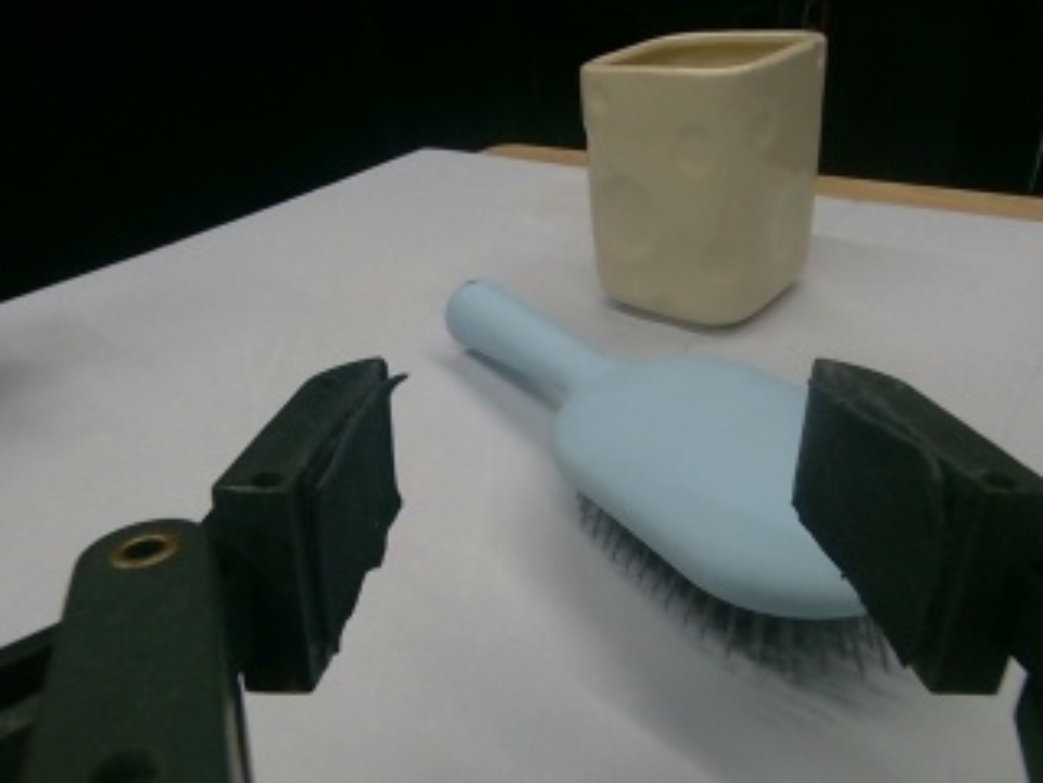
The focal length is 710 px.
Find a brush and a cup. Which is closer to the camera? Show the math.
Brush: pixel (676, 429), depth ≈ 18.5 cm
Cup: pixel (702, 99), depth ≈ 25.3 cm
Comparison: 18.5 < 25.3
Closer to the camera: brush
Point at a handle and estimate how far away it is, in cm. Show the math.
Position in the image: (497, 324)
Opposite edges: (509, 368), (540, 318)
Size in pixels = sqrt((540 - 509)^2 + (368 - 318)^2) = 59 px
Actual size ≈ 2.3 cm
Depth = focal length * actual size / size in pixels = 710 * 2.3 / 59 = 27.7 cm
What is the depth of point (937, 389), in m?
0.26
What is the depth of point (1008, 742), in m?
0.15
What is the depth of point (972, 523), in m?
0.07
